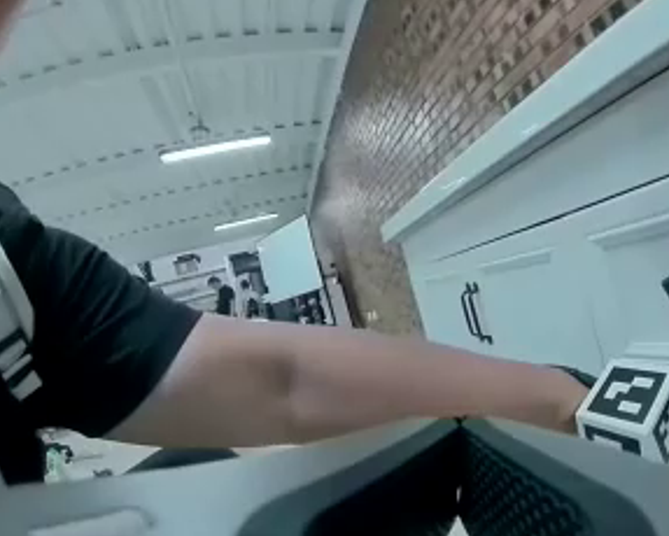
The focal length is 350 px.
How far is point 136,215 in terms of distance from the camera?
15.468 feet

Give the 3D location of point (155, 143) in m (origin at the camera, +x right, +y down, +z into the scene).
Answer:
(-2.167, -1.397, 4.105)

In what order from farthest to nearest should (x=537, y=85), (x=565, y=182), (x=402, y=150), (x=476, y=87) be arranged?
(x=402, y=150)
(x=476, y=87)
(x=537, y=85)
(x=565, y=182)

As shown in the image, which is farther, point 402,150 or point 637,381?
point 402,150

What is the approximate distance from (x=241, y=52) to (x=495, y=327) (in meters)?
3.063

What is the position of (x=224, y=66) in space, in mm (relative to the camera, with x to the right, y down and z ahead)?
(-1049, -1718, 2955)

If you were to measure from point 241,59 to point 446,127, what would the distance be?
217.6 centimetres

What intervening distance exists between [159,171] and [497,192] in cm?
464.9

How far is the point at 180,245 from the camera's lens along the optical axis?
16.835 feet

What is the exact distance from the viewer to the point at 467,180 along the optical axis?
1.693 ft

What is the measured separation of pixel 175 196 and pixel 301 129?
6.031 ft

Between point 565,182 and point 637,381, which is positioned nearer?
point 637,381

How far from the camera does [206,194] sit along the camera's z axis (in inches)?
183.17

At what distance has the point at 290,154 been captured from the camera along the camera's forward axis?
442.9 cm

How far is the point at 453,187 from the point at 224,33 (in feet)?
9.802

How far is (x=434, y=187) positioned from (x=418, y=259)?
0.993 ft

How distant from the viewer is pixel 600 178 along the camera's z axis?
29.9 cm

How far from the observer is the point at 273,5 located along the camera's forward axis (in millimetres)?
2426

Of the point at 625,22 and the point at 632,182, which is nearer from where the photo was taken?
the point at 625,22

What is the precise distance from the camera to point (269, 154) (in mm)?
4385

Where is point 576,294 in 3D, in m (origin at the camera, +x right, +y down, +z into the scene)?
(0.303, 0.039, 0.375)

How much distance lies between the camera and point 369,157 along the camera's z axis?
8.802 feet

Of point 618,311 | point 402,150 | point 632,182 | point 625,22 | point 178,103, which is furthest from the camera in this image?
point 178,103
